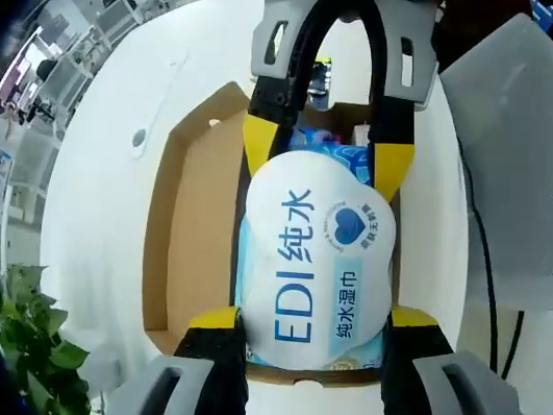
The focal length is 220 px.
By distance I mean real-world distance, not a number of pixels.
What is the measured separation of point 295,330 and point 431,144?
1.086 feet

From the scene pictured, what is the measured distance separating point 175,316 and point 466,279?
412mm

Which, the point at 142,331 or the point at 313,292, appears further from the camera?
the point at 142,331

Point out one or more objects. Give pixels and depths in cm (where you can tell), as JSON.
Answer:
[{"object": "open cardboard shoe box", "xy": [187, 232], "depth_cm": 26.1}, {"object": "wipes pack", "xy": [318, 268], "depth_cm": 9.5}, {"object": "white table", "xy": [100, 180]}]

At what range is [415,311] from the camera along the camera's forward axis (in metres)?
0.08

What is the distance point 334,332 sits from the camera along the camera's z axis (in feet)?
0.29

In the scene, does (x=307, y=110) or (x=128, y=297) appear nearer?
(x=307, y=110)

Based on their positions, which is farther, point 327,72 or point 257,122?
point 327,72

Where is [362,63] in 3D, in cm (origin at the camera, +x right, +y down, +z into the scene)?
(15.1, -27.3, 32.6)

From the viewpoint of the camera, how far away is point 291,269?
98mm

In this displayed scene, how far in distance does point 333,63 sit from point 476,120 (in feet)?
0.90

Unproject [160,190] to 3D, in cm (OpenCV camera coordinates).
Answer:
(-16.8, -2.5, 28.7)

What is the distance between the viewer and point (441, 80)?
11.58 inches

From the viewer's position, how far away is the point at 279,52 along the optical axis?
0.09 metres

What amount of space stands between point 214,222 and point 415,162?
11.05 inches

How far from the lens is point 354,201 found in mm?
99

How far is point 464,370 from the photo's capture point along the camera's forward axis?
34mm

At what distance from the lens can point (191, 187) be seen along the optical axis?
284 mm
